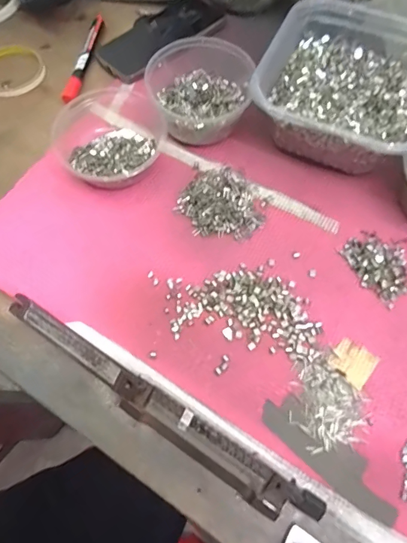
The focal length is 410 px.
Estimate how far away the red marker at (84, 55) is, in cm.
51.5
